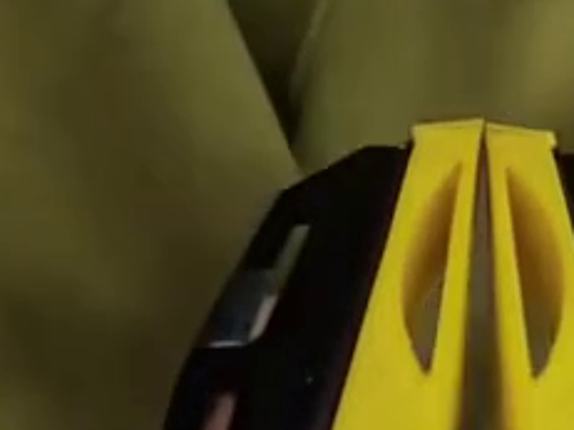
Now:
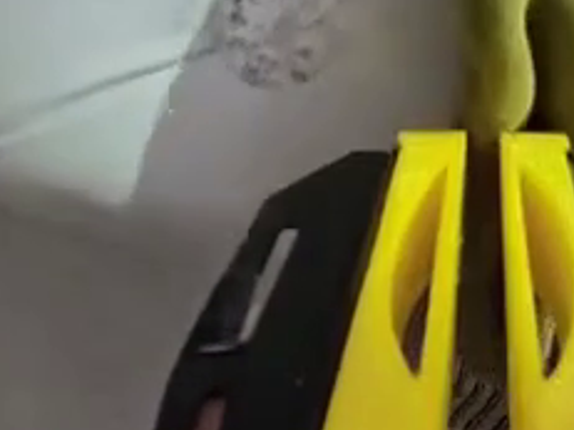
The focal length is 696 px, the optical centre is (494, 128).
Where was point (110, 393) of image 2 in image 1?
out of view
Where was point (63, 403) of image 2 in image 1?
out of view
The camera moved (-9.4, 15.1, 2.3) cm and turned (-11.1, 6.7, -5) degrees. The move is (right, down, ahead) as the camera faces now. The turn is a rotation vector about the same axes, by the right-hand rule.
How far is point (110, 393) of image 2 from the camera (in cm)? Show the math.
Match in image 1: out of view, so can't triangulate
Depth ~ 79.2 cm
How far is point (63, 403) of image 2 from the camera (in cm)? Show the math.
Match in image 1: out of view, so can't triangulate
Depth ~ 76.8 cm
